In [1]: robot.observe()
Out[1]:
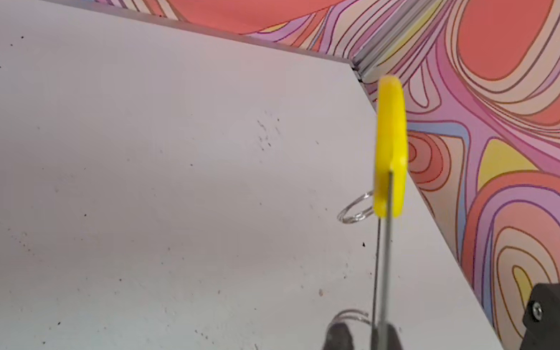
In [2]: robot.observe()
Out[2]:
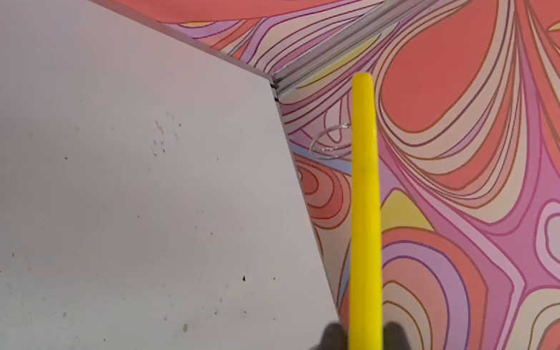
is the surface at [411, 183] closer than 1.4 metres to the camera Yes
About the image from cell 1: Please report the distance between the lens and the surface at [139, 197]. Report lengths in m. Its depth is about 0.525 metres.
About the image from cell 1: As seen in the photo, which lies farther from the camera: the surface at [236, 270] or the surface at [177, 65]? The surface at [177, 65], I'd say.
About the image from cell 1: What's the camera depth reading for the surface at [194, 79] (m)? Depth: 0.663 metres.
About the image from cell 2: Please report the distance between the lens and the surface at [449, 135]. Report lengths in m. 0.800 metres or so.
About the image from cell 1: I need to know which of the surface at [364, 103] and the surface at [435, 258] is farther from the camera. The surface at [364, 103] is the more distant one.
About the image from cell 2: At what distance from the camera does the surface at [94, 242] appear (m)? Looks like 0.520 metres.
